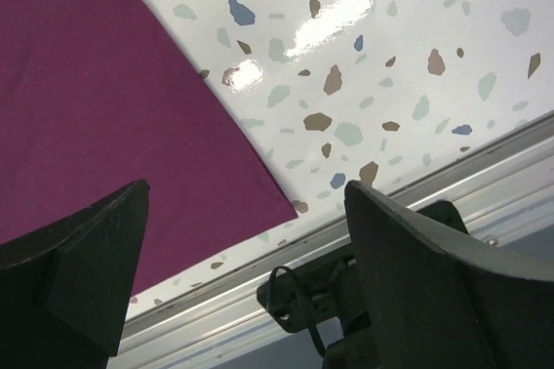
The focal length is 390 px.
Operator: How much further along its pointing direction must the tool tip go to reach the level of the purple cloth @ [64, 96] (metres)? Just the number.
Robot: 0.125
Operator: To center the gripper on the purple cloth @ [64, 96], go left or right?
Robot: left
